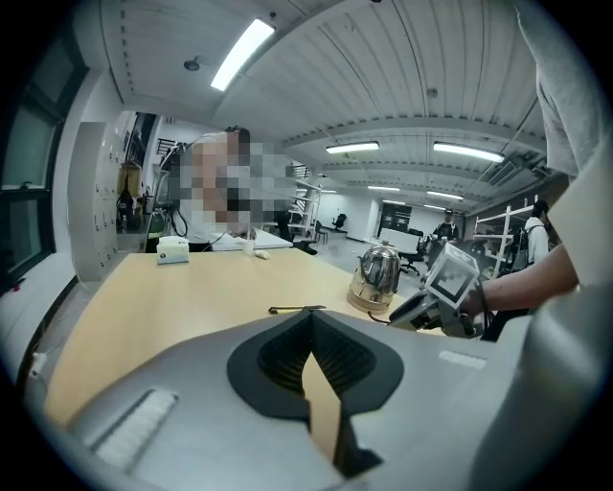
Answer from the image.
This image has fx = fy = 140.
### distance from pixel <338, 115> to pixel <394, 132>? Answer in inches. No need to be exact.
Roughly 44 inches.

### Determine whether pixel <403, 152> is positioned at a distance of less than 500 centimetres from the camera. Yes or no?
yes

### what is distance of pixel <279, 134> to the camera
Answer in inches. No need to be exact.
Approximately 122 inches.

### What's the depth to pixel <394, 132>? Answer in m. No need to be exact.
Depth: 2.13 metres.

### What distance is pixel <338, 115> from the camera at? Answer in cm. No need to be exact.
Looks like 210 centimetres.

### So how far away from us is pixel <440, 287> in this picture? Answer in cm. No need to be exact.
The camera is 17 centimetres from pixel <440, 287>.

